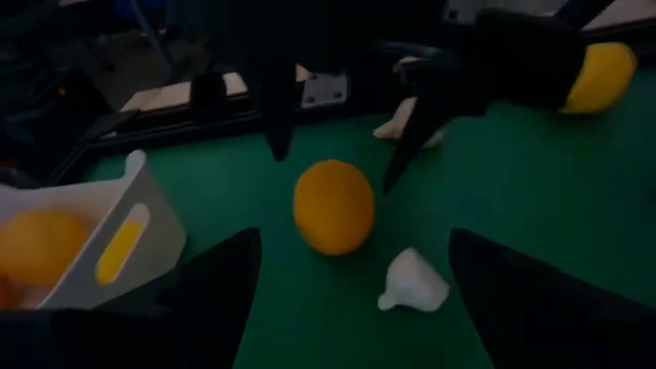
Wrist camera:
(1) Determine the physical width of the fruit at column 333, row 194. Give it in cm.
Solution: 5 cm
(2) The white plastic basket at column 130, row 194 is how far from the fruit at column 333, row 194, in cm?
Solution: 13 cm
